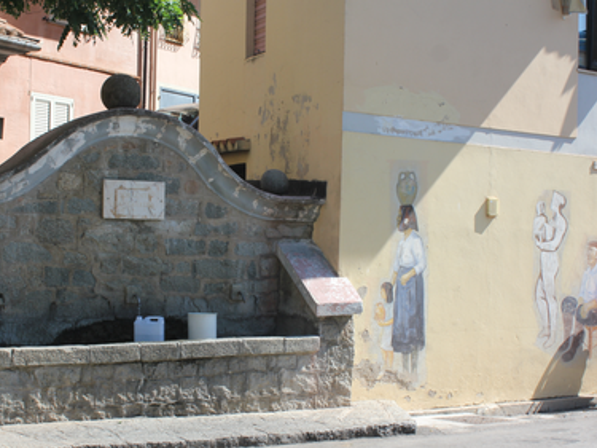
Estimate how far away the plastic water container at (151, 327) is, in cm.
634.4
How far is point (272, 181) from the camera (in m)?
7.414
